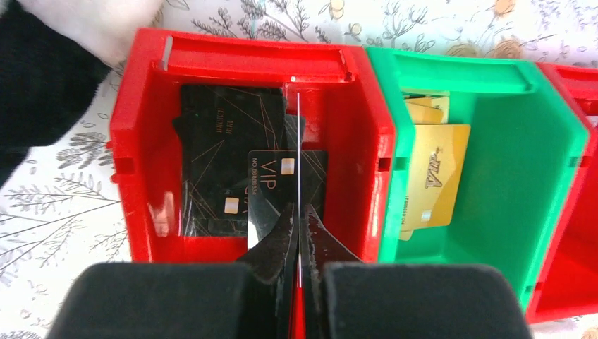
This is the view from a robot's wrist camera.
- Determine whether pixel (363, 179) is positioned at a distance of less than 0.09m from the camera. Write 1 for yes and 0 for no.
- 0
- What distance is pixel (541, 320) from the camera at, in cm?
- It's roughly 22.2cm from the lens.
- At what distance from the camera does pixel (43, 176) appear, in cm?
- Estimated at 18.6cm.
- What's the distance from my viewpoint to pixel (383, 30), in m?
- That's 0.205m.
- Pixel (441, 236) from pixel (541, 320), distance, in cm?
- roughly 8.8cm
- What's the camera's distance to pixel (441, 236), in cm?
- Somewhere near 26.8cm.
